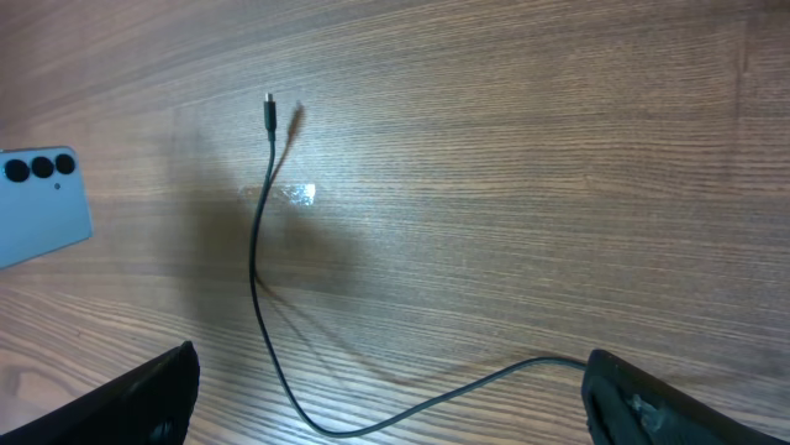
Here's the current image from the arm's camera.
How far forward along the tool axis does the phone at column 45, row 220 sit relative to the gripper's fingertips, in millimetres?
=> approximately 169 millimetres
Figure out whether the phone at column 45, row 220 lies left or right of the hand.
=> left
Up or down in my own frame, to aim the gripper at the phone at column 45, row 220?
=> down
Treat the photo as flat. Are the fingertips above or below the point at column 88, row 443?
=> above
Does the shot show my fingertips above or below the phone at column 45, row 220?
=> below
